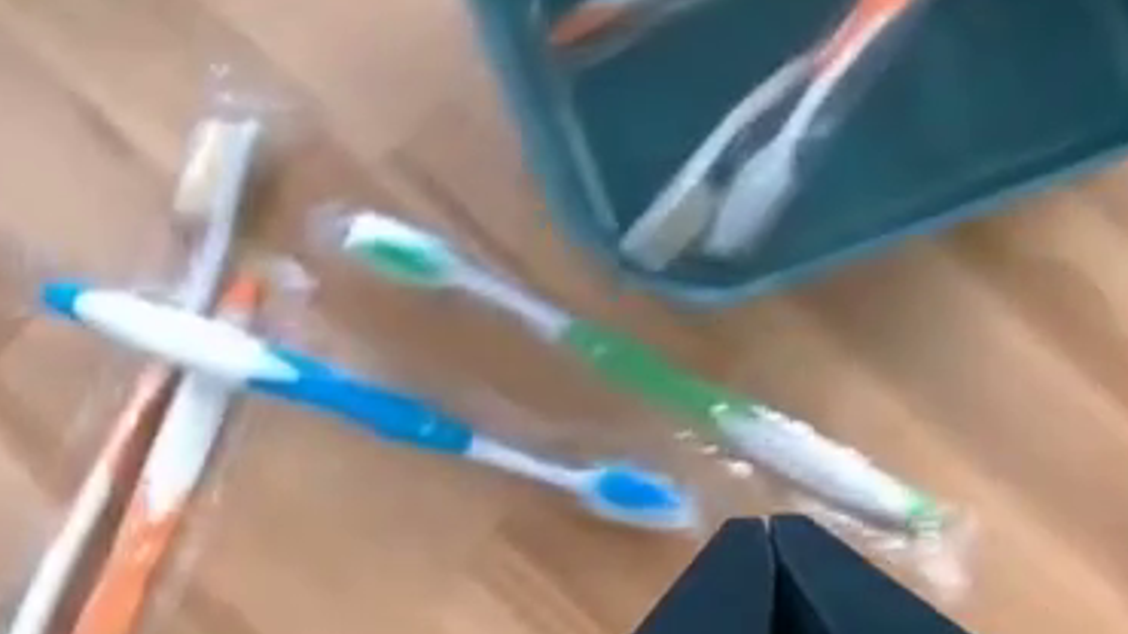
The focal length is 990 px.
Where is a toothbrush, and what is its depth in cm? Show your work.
Pixel: (190, 339)
Edge pixels: (47, 290), (697, 519)
Size in pixels = sqrt((697 - 47)^2 + (519 - 290)^2) = 689 px
Physical size ≈ 18.7 cm
Depth = focal length * physical size / size in pixels = 990 * 18.7 / 689 = 26.9 cm
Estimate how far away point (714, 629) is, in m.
0.08
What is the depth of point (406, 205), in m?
0.29
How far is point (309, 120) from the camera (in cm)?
28.8
